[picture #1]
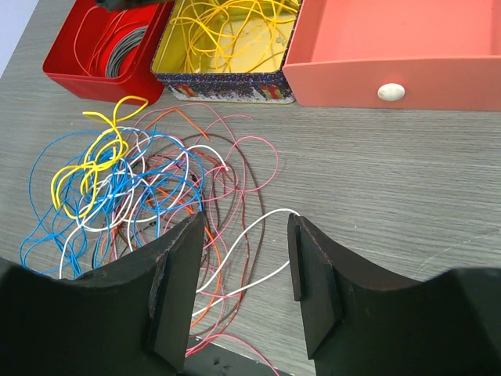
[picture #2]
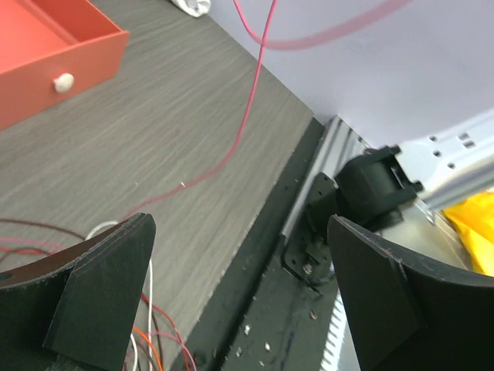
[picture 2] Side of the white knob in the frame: left.
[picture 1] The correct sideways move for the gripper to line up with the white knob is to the right.
